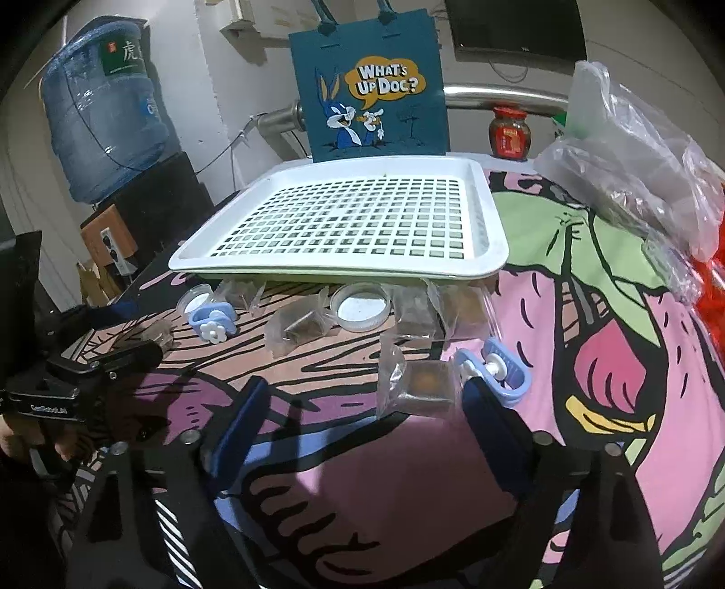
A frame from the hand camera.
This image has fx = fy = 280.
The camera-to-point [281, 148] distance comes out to 65.2 cm.
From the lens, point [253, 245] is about 27.3 cm away.
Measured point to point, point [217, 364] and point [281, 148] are 67.6 cm apart.
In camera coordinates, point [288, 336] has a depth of 17.5 cm.
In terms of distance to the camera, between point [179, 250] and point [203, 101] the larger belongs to point [203, 101].
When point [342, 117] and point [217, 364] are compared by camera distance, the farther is point [342, 117].
